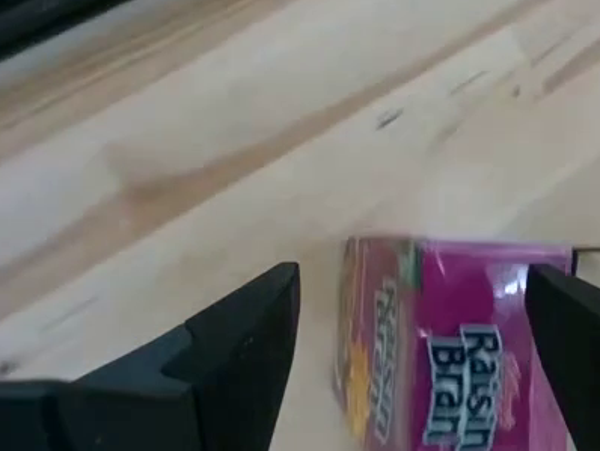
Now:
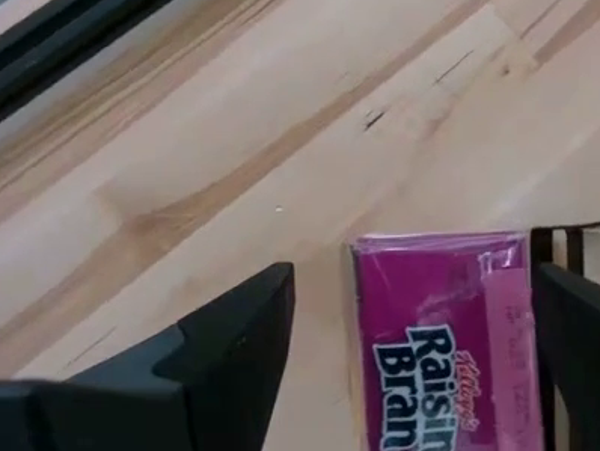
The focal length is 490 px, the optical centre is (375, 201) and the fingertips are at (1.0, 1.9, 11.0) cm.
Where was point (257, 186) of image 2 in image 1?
[266, 169]
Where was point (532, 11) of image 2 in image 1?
[546, 41]
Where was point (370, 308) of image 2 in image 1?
[427, 304]
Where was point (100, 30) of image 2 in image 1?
out of view
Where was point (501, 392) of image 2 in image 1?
[537, 395]
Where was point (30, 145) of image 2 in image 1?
[32, 92]
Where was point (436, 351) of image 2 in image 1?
[484, 351]
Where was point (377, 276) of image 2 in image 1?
[438, 274]
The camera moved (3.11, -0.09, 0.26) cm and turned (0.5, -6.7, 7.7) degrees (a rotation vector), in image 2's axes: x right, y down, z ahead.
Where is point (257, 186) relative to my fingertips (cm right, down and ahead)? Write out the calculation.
In image 1: (266, 169)
Lens distortion: small
Corrected for the turn = (266, 169) rotated by (-0.5, 6.7, -7.7) degrees = (322, 185)
Parallax in x = 322 - 257 = 65 px
Pixels from centre = 322 - 375 = -53 px
Depth = (focal length * move right - pixels from centre * move ahead) / parallax = (490 * 3.11 - (-53) * 0.26) / 65 = (1523.9 - (-13.78)) / 65 = 1537.68 / 65 = 23.7 cm
Right of the camera = (x - centre x) * depth / focal length = (257 - 375) * 23.7 / 490 = -5.7 cm
Down from the camera = (y - centre y) * depth / focal length = (186 - 201) * 23.7 / 490 = -0.7 cm
From the fingertips = (right, down, depth) - fingertips = (-5.7, -0.7, 23.7) - (1.0, 1.9, 11.0) = (-6.7, -2.6, 12.7) cm
Between the fingers? no
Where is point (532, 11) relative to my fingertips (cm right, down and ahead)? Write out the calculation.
In image 1: (546, 41)
Lens distortion: small
Corrected for the turn = (546, 41) rotated by (-0.5, 6.7, -7.7) degrees = (588, 12)
Parallax in x = 588 - 532 = 56 px
Pixels from centre = 588 - 375 = 213 px
Depth = (focal length * move right - pixels from centre * move ahead) / parallax = (490 * 3.11 - 213 * 0.26) / 56 = (1523.9 - 55.38) / 56 = 1468.52 / 56 = 26.2 cm
Right of the camera ≈ 8.5 cm
Down from the camera ≈ -10.2 cm
From the fingertips = (right, down, depth) - fingertips = (8.5, -10.2, 26.2) - (1.0, 1.9, 11.0) = (7.5, -12.1, 15.2) cm
Between the fingers? no
